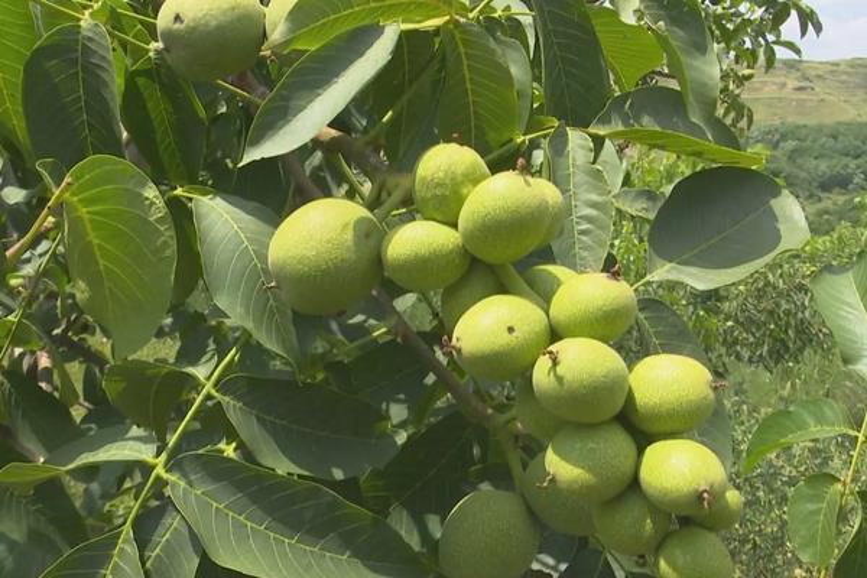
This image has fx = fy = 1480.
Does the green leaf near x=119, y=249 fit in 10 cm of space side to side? Yes.
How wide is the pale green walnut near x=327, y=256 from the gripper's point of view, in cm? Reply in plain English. About 4.4 cm, judging by the image.
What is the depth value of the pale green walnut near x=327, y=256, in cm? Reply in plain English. Looks like 57.6 cm.
